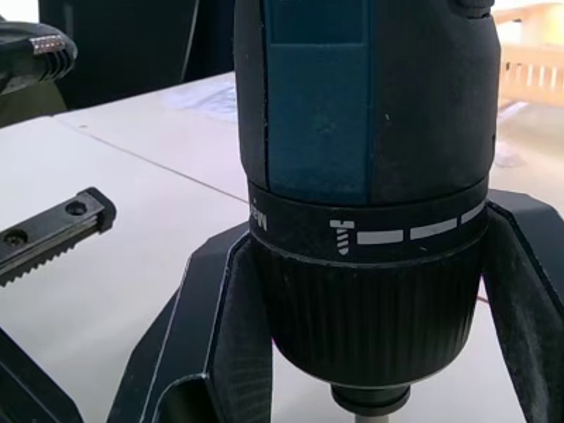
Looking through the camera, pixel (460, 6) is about seven centimetres away.
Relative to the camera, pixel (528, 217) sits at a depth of eight centimetres.
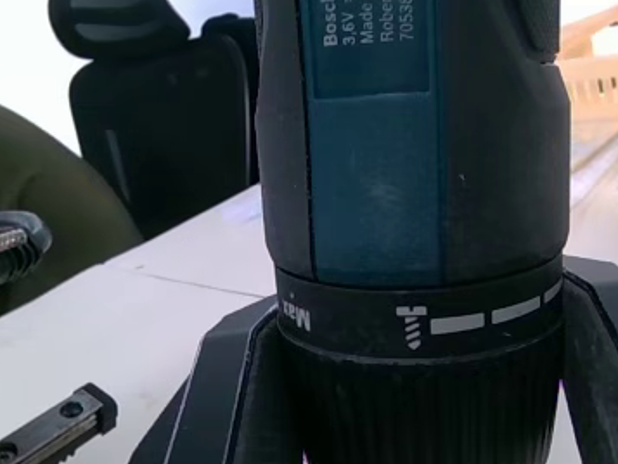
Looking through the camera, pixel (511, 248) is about seven centimetres away.
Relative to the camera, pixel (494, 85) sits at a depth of seven centimetres.
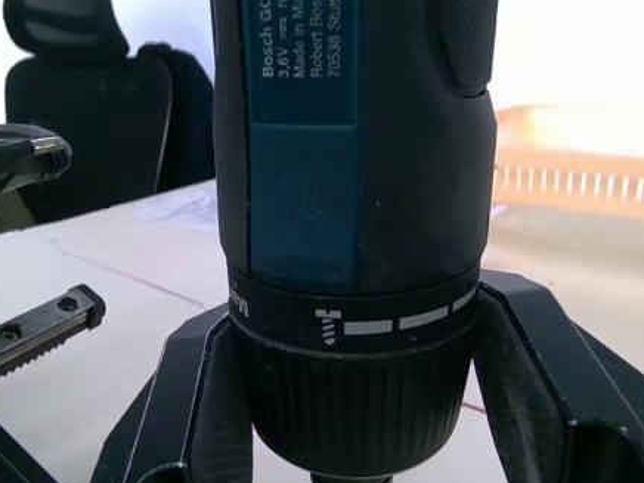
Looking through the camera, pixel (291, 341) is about eight centimetres away.
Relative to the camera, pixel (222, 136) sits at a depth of seven centimetres.
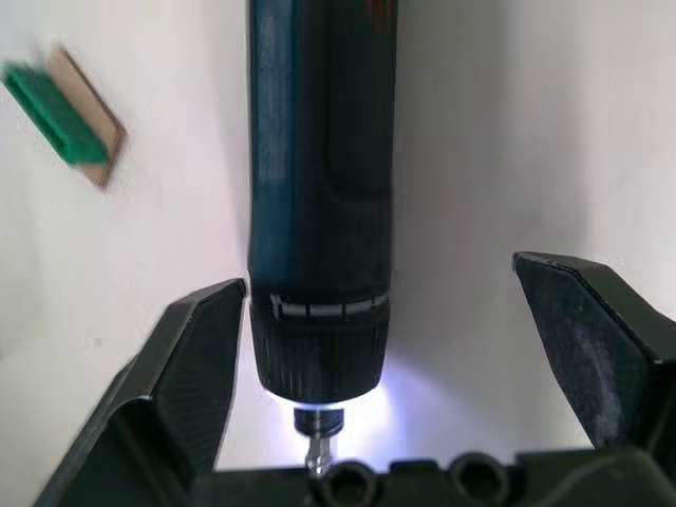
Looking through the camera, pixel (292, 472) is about six centimetres away.
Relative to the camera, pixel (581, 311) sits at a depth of seven centimetres.
